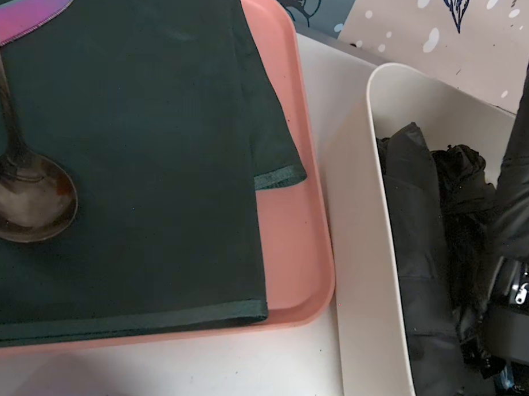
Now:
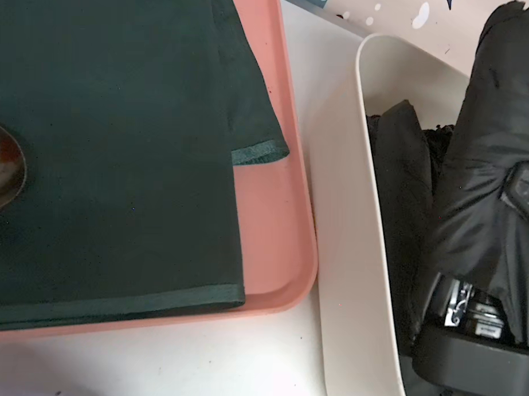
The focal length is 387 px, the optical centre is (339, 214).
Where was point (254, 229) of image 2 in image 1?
[275, 248]
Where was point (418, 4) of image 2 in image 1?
[427, 30]
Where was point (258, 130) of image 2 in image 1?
[277, 157]
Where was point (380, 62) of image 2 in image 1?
[390, 88]
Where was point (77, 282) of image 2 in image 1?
[120, 299]
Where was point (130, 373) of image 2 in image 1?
[166, 381]
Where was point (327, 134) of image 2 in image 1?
[341, 158]
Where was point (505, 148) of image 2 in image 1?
moved
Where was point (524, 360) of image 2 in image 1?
moved
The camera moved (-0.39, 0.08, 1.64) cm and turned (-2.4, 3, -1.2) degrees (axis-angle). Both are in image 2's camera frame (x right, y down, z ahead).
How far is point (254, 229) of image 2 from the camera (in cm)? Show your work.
Match in image 1: (275, 248)
Lens distortion: small
Without the rotation = (275, 248) rotated by (2.4, -3, 1.2) degrees = (254, 230)
Disparity in y = 230 − 229 = 1 px, too small to triangulate
Depth by eye ≈ 23.6 cm
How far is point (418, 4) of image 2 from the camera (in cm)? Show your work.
Match in image 1: (427, 30)
Lens distortion: small, but non-square pixels can throw off triangulation
Depth by eye ≈ 43.3 cm
